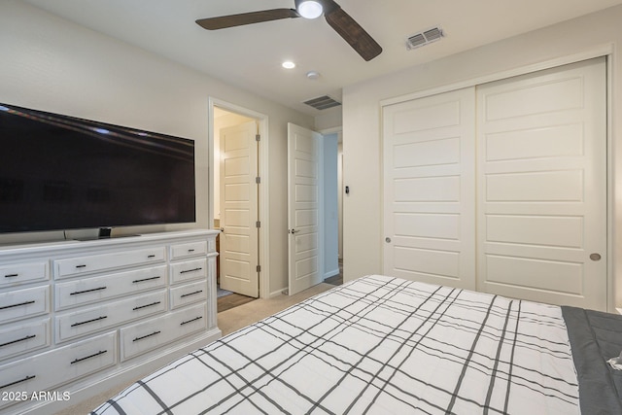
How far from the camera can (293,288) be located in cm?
376

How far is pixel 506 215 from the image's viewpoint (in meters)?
2.44

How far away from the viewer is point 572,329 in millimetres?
1176

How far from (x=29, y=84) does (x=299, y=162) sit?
2.69 m

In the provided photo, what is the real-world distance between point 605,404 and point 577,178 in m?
2.09

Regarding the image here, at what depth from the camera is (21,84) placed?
184cm

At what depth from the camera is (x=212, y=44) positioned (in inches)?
93.7

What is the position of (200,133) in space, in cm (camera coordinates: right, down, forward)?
(-117, -79, 286)

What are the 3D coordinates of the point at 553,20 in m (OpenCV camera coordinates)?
(1.94, -1.49, 2.15)

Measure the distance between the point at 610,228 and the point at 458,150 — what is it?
125 cm

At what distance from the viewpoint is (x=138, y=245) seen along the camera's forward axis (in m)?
2.01

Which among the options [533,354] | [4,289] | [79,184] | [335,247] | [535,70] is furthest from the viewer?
[335,247]

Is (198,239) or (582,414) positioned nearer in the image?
(582,414)

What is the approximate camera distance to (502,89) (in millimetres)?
2443

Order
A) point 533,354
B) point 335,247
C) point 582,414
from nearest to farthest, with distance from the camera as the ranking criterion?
point 582,414 → point 533,354 → point 335,247

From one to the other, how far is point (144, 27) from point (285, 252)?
9.53ft

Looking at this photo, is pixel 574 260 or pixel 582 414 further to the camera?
pixel 574 260

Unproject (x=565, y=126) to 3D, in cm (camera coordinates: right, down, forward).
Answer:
(207, -66, 219)

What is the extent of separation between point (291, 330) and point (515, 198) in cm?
233

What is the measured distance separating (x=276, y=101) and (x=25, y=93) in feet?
8.20

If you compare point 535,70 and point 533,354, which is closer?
point 533,354

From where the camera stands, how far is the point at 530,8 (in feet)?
6.56

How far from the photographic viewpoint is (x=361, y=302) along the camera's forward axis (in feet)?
5.08
